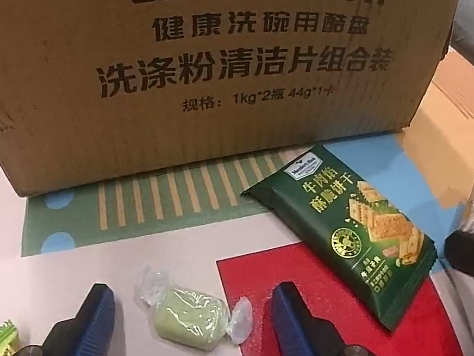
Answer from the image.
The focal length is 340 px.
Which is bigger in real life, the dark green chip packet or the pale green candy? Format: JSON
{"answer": "dark green chip packet"}

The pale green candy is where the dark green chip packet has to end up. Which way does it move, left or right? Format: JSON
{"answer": "left"}

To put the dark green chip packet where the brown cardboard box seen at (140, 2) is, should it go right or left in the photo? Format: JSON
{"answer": "left"}

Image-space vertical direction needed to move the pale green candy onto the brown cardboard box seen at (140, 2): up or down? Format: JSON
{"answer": "up"}

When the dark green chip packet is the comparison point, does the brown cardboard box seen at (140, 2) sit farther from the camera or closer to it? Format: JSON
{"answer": "closer"}

